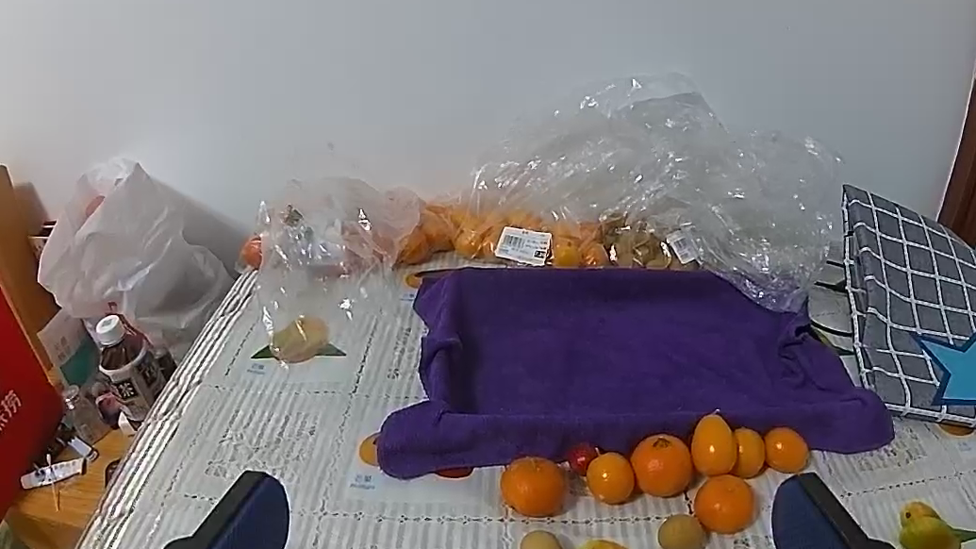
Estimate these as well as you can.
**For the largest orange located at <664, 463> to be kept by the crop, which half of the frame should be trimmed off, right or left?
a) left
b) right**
a) left

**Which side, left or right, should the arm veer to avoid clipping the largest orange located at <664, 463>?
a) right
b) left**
b) left

